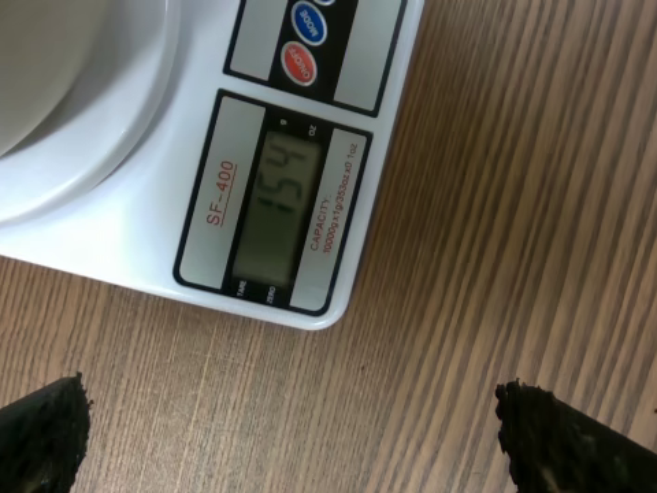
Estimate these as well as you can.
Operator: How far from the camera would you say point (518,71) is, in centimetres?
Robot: 17.5 cm
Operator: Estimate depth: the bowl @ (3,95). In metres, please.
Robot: 0.082 m
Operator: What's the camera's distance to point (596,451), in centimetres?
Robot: 7.1 cm
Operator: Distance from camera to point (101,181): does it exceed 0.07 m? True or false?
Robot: true
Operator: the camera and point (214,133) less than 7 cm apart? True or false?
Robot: false
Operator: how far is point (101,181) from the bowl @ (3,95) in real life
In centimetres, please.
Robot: 6.4 cm
